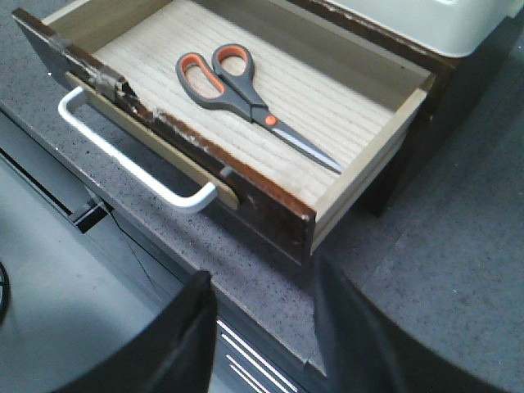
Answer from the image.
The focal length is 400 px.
Swiping on a touchscreen showing this image from the white handle located at (x=75, y=98) straight over to the scissors located at (x=239, y=97), would the swipe go left or right?
(1) right
(2) left
1
If the scissors located at (x=239, y=97) should be pushed toward the white handle located at (x=75, y=98), do the fingers go on its left or right side in the camera image?
(1) left
(2) right
2
